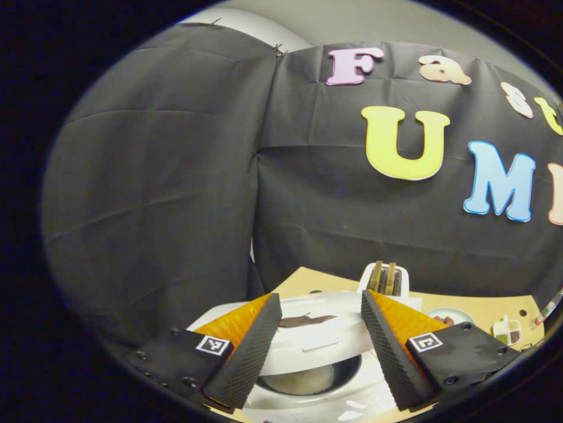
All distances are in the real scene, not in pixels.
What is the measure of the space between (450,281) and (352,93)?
0.971 meters

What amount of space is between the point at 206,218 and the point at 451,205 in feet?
3.189

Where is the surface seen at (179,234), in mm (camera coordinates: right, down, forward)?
(-434, 101, 696)

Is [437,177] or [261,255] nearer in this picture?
[437,177]

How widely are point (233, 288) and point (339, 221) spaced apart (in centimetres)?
69.5

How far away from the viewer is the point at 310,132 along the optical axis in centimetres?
72.7

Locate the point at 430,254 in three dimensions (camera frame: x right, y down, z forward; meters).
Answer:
(0.537, 0.180, 0.509)

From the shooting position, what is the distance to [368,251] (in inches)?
26.08

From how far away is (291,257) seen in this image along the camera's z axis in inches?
34.91

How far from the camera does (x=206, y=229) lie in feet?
2.587

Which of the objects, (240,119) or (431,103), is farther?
(240,119)

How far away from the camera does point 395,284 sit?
38.8 centimetres

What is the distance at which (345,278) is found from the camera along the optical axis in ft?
2.248

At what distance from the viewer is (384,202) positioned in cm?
60.0

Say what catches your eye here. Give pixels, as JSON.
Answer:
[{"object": "lid", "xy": [316, 335]}]

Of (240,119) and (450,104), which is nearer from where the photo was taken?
(450,104)

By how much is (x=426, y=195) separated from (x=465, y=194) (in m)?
0.157

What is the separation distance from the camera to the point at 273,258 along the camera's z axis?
3.145ft
